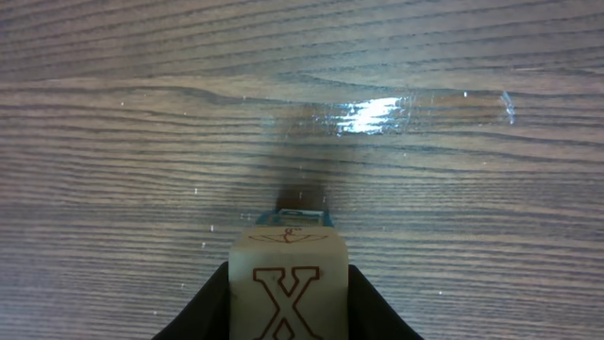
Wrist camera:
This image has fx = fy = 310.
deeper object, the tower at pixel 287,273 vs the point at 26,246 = the point at 26,246
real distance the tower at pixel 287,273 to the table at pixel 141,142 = 13 cm
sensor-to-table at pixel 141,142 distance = 17 cm
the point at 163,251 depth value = 18 cm
